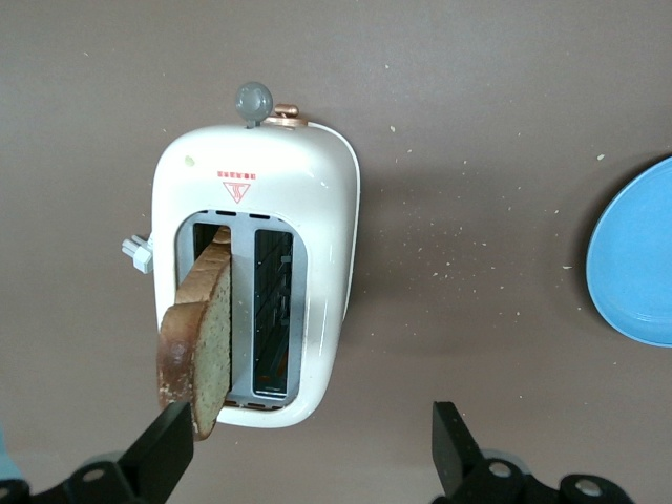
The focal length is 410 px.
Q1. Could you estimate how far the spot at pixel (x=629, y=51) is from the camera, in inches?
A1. 13.8 inches.

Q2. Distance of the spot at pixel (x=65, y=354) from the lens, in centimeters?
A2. 50.1 centimeters.

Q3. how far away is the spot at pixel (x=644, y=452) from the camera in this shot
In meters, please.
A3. 0.476 meters.

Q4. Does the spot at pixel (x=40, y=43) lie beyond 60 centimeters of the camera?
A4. No.

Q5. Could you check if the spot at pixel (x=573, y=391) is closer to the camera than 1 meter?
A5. Yes.

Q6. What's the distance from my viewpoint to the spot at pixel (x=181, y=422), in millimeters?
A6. 140 millimeters.

